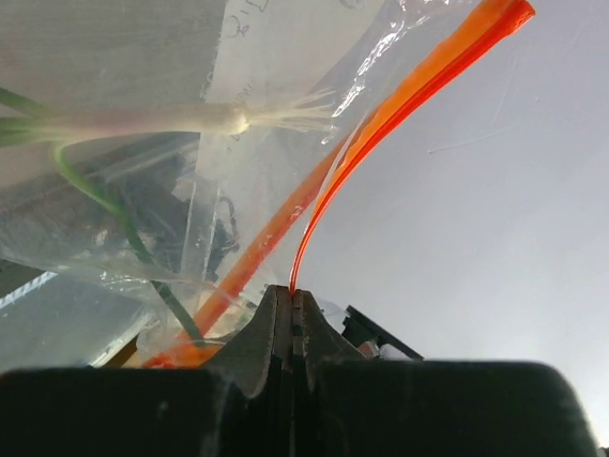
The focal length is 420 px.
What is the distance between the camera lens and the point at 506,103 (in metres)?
0.62

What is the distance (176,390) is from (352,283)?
0.83 metres

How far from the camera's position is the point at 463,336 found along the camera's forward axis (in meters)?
0.82

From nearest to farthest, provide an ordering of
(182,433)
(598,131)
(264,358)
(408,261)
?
1. (182,433)
2. (264,358)
3. (598,131)
4. (408,261)

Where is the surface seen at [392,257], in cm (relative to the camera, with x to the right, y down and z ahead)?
(16.5, 5.4, 79.2)

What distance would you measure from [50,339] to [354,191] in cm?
53.2

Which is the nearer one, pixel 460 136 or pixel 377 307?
pixel 460 136

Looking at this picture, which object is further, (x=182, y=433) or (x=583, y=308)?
(x=583, y=308)

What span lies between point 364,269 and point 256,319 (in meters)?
0.73

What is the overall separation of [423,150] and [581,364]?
496 millimetres

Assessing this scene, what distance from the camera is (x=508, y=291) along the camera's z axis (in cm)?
74.9

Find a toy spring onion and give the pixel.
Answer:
[224,120]

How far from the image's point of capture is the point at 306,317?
0.10 metres

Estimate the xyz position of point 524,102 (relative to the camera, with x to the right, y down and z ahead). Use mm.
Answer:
(322, -184, 615)

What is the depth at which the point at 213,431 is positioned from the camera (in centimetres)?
3.0

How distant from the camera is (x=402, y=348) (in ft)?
1.99

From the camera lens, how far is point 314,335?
0.09m

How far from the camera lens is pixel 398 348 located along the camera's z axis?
603mm
